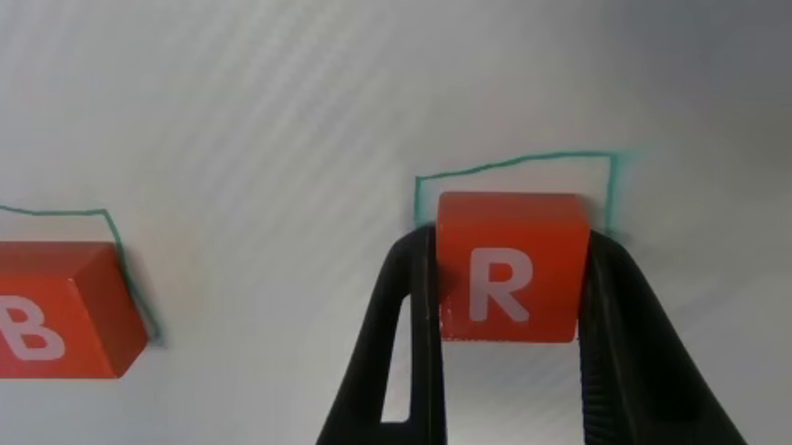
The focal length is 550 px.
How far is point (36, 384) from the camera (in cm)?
14.8
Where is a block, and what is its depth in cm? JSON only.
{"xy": [38, 296], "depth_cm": 11.5}
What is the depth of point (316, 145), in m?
0.11
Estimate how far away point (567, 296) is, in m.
0.11
